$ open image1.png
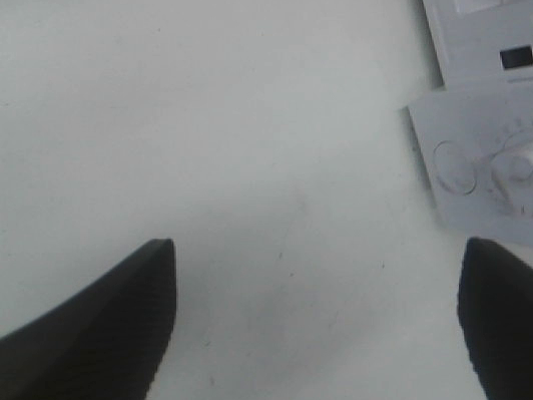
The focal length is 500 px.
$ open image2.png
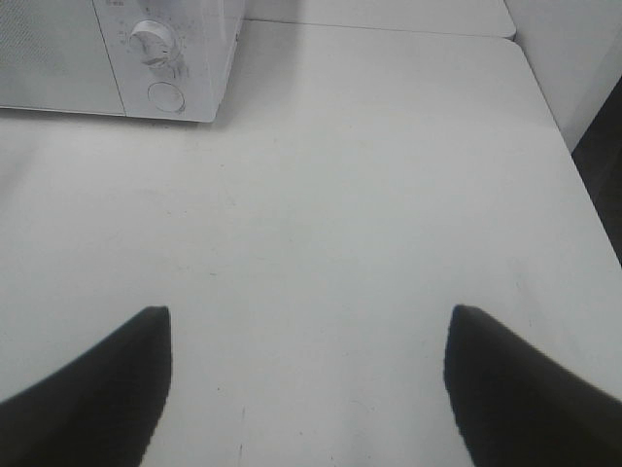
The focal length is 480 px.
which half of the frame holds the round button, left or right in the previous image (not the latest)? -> right
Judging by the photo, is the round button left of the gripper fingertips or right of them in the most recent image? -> left
